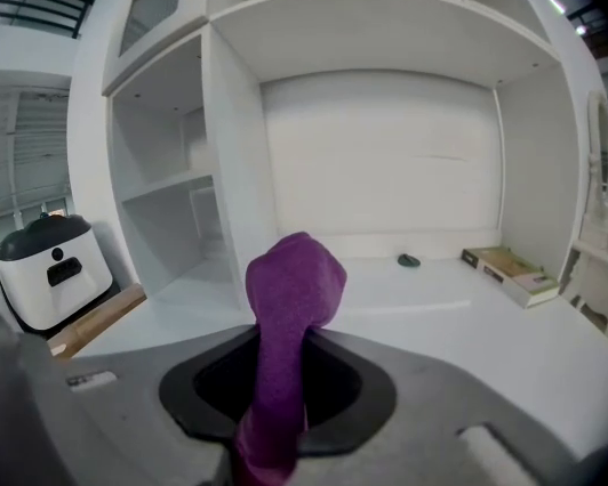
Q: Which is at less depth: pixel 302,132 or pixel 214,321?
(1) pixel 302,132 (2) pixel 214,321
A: 2
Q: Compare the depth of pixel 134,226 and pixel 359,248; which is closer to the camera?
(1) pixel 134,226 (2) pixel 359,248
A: 1
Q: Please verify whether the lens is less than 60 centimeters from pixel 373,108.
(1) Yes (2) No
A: 1
